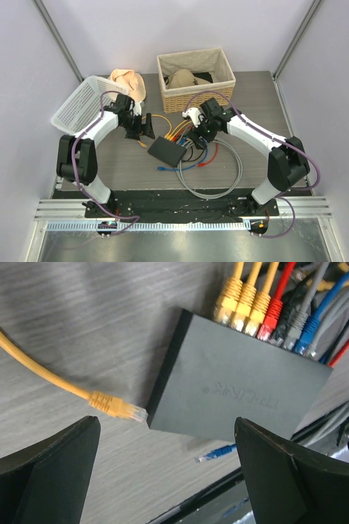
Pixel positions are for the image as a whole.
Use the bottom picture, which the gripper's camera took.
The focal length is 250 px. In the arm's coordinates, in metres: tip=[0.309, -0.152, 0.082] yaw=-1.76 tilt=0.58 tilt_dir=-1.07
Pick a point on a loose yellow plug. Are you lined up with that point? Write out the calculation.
Loose yellow plug: at (118, 406)
Going straight down, the gripper lands at: (127, 373)
Error right in the image ≈ -0.017 m
Error up in the image ≈ -0.014 m
Image right, in the arm's axes = (cos(yaw), sin(yaw)) = (cos(-1.76), sin(-1.76)) = (-0.188, -0.982)
Image up, in the arm's axes = (-sin(yaw), cos(yaw)) = (0.982, -0.188)
Move = error right × image right + error up × image up = -0.017 × (-0.188, -0.982) + (-0.014) × (0.982, -0.188) = (-0.011, 0.019) m
Target = tip + move = (0.309, -0.152) + (-0.011, 0.019) = (0.298, -0.133) m
Length of the move = √((-0.011)² + 0.019²) = 0.022 m
Lined up (within 0.02 m)? 0.022 ≥ 0.02, so no
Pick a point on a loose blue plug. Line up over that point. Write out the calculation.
Loose blue plug: at (216, 453)
Going straight down, the gripper lands at: (127, 373)
Error right in the image ≈ 0.088 m
Error up in the image ≈ -0.113 m
Image right, in the arm's axes = (cos(yaw), sin(yaw)) = (cos(-1.76), sin(-1.76)) = (-0.188, -0.982)
Image up, in the arm's axes = (-sin(yaw), cos(yaw)) = (0.982, -0.188)
Move = error right × image right + error up × image up = 0.088 × (-0.188, -0.982) + (-0.113) × (0.982, -0.188) = (-0.128, -0.065) m
Target = tip + move = (0.309, -0.152) + (-0.128, -0.065) = (0.181, -0.217) m
Length of the move = √((-0.128)² + (-0.065)²) = 0.144 m
Lined up before the move (within 0.02 m)? 0.144 ≥ 0.02, so no
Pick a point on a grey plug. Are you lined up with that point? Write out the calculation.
Grey plug: at (294, 323)
Going straight down, the gripper lands at: (127, 373)
Error right in the image ≈ 0.144 m
Error up in the image ≈ 0.032 m
Image right, in the arm's axes = (cos(yaw), sin(yaw)) = (cos(-1.76), sin(-1.76)) = (-0.188, -0.982)
Image up, in the arm's axes = (-sin(yaw), cos(yaw)) = (0.982, -0.188)
Move = error right × image right + error up × image up = 0.144 × (-0.188, -0.982) + 0.032 × (0.982, -0.188) = (0.004, -0.147) m
Target = tip + move = (0.309, -0.152) + (0.004, -0.147) = (0.313, -0.299) m
Length of the move = √(0.004² + (-0.147)²) = 0.147 m
Lined up (within 0.02 m)? 0.147 ≥ 0.02, so no
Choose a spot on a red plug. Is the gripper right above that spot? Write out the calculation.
Red plug: at (271, 314)
Going straight down, the gripper lands at: (127, 373)
Error right in the image ≈ 0.116 m
Error up in the image ≈ 0.042 m
Image right, in the arm's axes = (cos(yaw), sin(yaw)) = (cos(-1.76), sin(-1.76)) = (-0.188, -0.982)
Image up, in the arm's axes = (-sin(yaw), cos(yaw)) = (0.982, -0.188)
Move = error right × image right + error up × image up = 0.116 × (-0.188, -0.982) + 0.042 × (0.982, -0.188) = (0.019, -0.122) m
Target = tip + move = (0.309, -0.152) + (0.019, -0.122) = (0.328, -0.274) m
Length of the move = √(0.019² + (-0.122)²) = 0.123 m
Lined up (within 0.02 m)? 0.123 ≥ 0.02, so no
